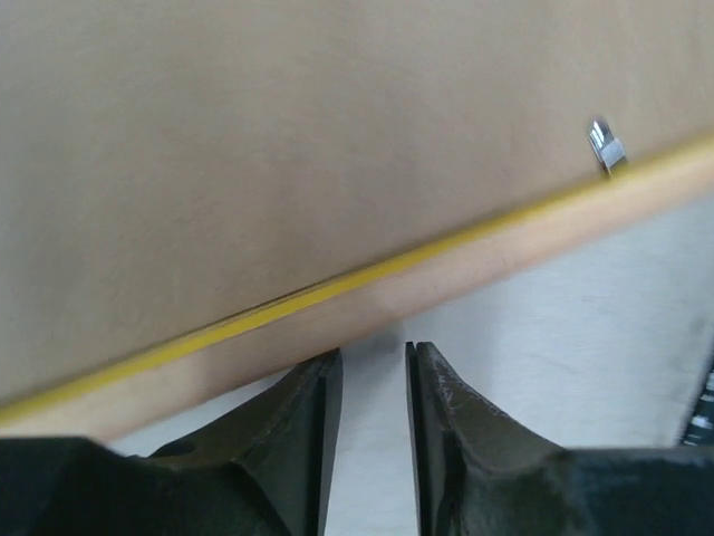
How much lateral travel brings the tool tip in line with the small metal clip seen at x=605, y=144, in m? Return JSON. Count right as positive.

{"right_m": 0.079}

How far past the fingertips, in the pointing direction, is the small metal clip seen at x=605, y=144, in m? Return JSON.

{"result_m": 0.063}

